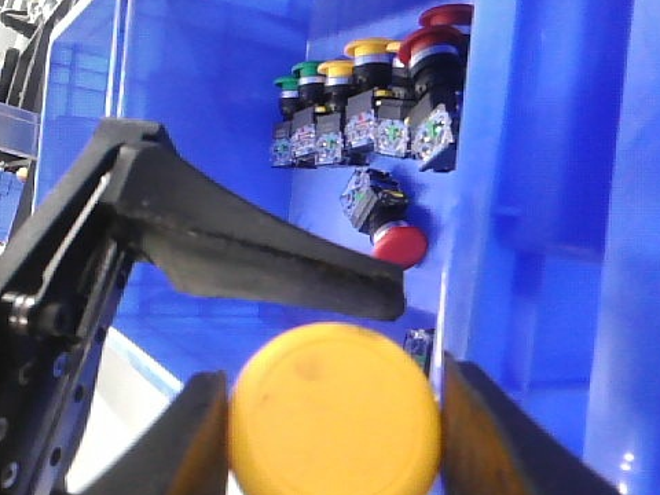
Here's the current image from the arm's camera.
How far back from the lens is the loose red button at <393, 239>?
0.438 meters
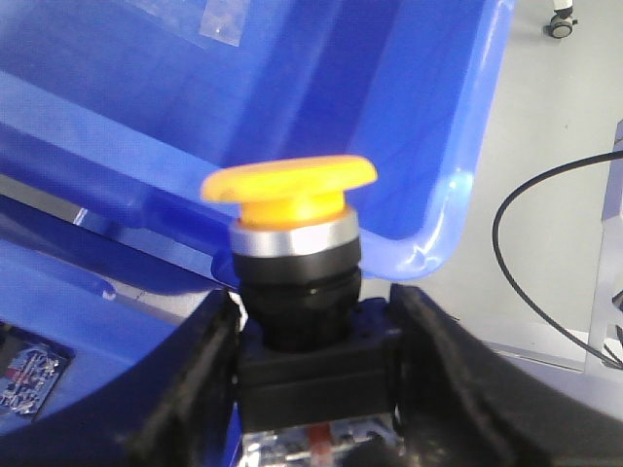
How far back from the lens is the yellow mushroom-head button at <290, 184>?
0.092 meters
